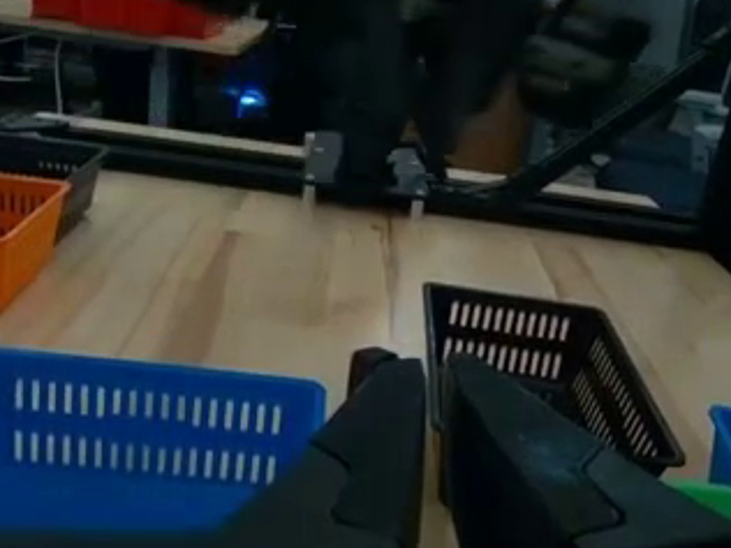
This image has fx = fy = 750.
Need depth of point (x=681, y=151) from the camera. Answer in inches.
104.1 inches
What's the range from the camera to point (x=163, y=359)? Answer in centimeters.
45.8 centimeters
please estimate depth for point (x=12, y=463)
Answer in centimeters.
35.0 centimeters
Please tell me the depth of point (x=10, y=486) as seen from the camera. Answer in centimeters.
33.8 centimeters
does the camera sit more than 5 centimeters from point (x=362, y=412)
Yes
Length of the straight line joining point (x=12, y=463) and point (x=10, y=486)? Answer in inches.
0.6 inches
